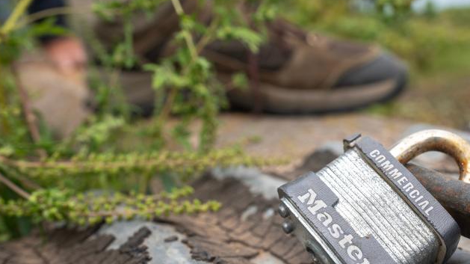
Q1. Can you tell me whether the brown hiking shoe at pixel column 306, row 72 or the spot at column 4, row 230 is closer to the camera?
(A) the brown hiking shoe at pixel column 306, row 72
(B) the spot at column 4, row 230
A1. B

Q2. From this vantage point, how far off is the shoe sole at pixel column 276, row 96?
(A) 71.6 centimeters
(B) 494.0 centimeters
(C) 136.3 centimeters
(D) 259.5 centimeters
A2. A

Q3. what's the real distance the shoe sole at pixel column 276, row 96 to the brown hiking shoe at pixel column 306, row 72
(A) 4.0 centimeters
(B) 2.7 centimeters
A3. A

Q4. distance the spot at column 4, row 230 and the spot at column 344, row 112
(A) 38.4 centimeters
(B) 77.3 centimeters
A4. A

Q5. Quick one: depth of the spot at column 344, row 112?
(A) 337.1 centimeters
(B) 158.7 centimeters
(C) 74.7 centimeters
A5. C

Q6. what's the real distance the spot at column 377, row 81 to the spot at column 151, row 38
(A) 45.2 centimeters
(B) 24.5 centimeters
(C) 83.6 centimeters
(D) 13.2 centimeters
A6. B

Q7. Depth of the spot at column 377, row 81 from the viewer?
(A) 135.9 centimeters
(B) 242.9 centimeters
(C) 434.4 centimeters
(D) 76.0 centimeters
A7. D

